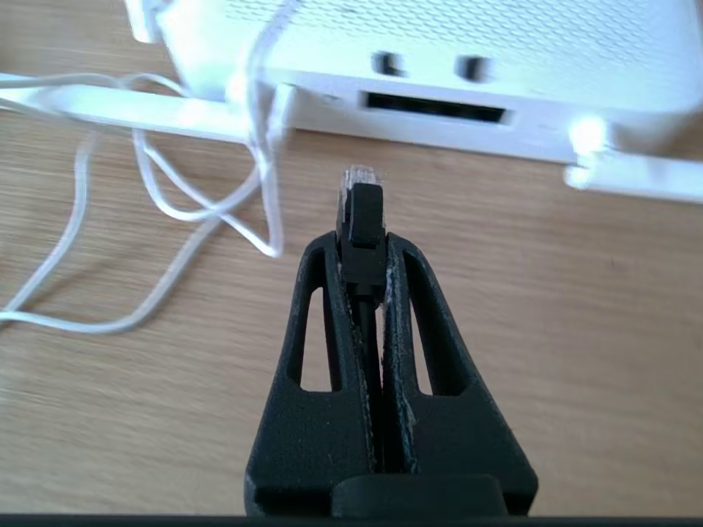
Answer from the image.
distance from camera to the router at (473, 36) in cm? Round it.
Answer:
19
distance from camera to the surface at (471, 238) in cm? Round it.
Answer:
20
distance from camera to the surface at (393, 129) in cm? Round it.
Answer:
21
